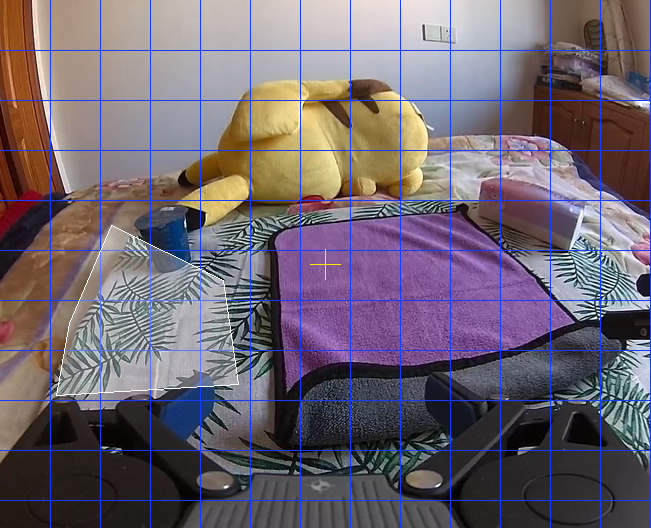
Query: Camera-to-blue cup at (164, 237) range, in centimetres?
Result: 38.8 cm
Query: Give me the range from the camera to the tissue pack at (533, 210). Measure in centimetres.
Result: 43.2 cm
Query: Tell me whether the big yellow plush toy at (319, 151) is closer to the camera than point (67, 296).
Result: no
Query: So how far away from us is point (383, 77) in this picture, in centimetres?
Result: 148.9 cm
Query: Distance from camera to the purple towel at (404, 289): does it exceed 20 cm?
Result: yes
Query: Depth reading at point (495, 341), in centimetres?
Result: 27.1 cm
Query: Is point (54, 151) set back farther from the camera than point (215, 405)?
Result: yes
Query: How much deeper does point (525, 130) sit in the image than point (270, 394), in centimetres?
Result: 141.3 cm
